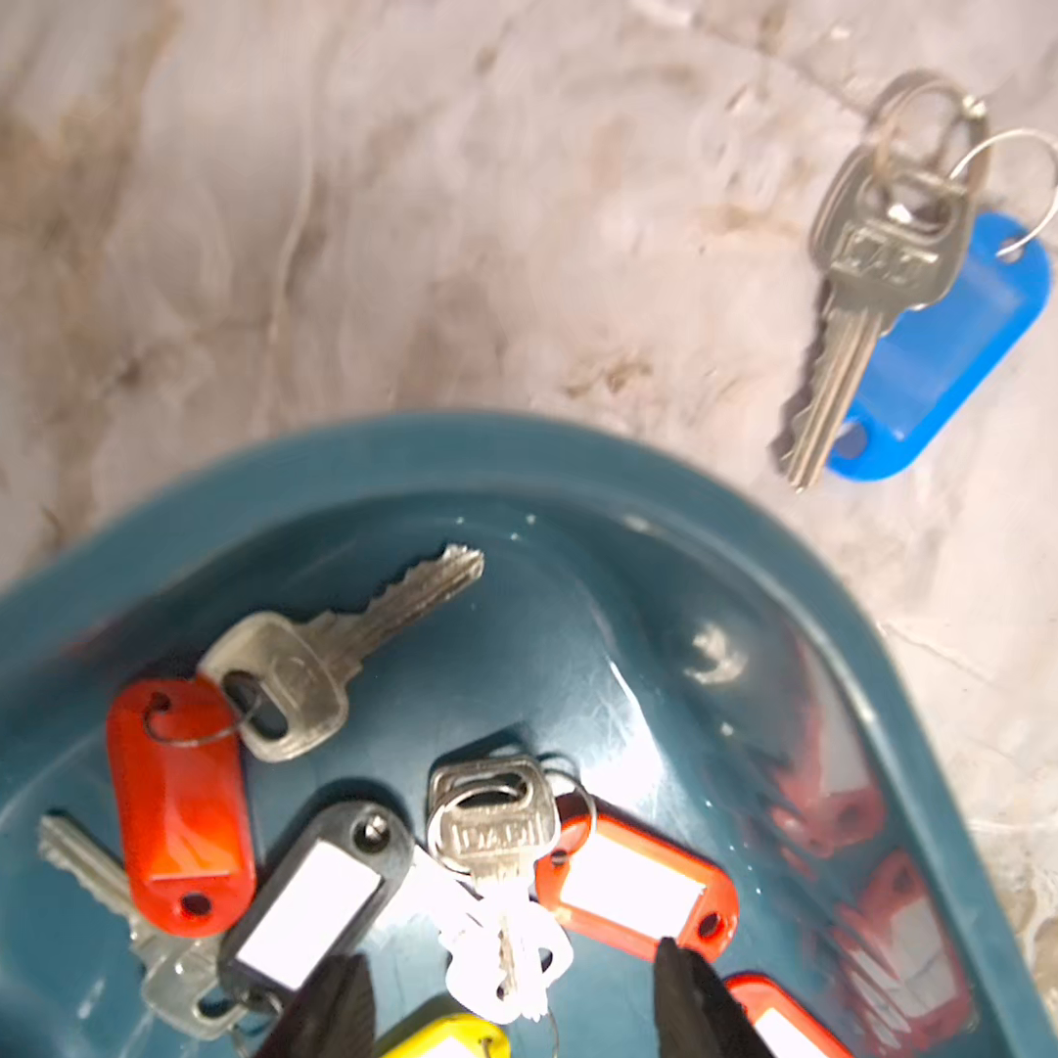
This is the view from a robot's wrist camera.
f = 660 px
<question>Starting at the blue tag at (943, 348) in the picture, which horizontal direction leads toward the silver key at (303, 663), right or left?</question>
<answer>left</answer>
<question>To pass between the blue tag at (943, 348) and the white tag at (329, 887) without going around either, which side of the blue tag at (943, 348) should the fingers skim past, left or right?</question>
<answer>left</answer>
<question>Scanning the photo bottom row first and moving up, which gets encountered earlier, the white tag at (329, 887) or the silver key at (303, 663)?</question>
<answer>the white tag</answer>
